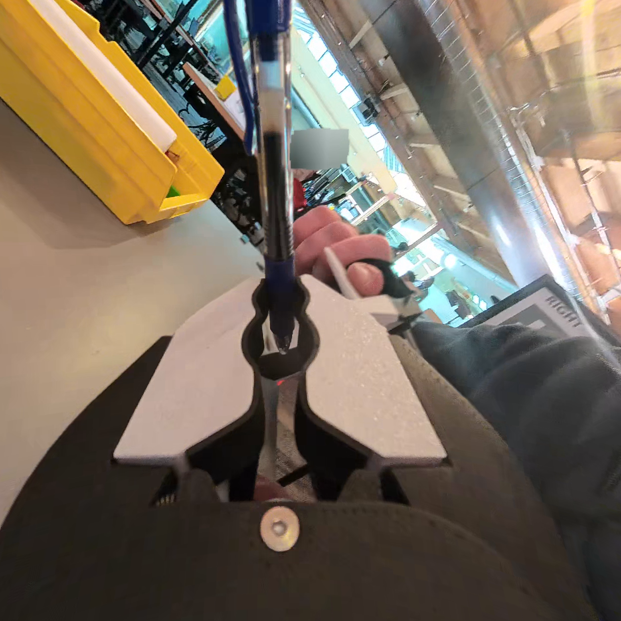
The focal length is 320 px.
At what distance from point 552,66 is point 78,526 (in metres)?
4.82

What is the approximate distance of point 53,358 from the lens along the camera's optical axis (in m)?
0.21

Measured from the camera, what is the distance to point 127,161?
338 mm

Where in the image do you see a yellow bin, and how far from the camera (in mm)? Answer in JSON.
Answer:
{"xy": [64, 88], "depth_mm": 309}

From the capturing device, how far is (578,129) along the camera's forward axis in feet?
12.05

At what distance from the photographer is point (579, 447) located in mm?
303

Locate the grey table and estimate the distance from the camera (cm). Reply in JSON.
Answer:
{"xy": [2, 295], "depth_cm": 20.2}

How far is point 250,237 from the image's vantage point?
3576mm

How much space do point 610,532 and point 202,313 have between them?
1.078 ft

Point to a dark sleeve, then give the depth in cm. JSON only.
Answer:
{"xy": [520, 399], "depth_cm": 35.7}

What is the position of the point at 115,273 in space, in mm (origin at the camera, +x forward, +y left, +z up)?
(311, 204, 39)

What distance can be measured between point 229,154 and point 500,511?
6.190ft

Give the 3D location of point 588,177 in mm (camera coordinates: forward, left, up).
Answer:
(3929, -3068, 1517)

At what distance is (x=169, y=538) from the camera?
4.6 cm

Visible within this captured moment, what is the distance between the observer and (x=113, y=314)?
0.28m

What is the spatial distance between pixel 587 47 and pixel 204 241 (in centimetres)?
423.0

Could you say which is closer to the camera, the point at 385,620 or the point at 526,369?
the point at 385,620

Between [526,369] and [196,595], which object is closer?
[196,595]

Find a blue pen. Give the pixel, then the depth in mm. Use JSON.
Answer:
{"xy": [273, 155], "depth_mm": 91}

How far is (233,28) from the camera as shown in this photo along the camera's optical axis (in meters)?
0.08

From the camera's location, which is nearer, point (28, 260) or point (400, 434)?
point (400, 434)
